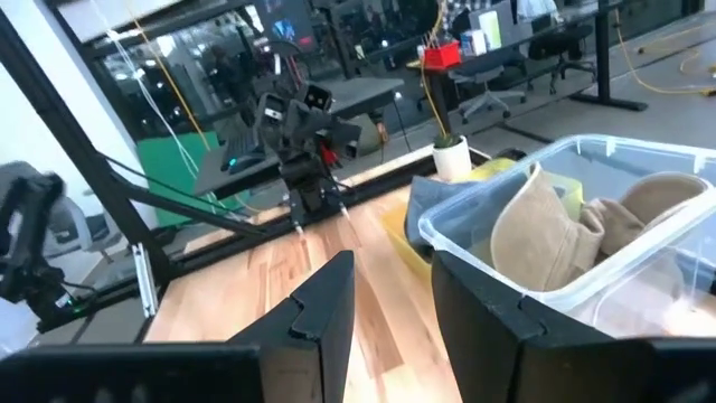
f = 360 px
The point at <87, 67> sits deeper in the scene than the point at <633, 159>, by 2767mm.
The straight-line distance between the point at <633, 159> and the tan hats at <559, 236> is 137mm.
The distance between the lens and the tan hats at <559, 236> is 352mm.
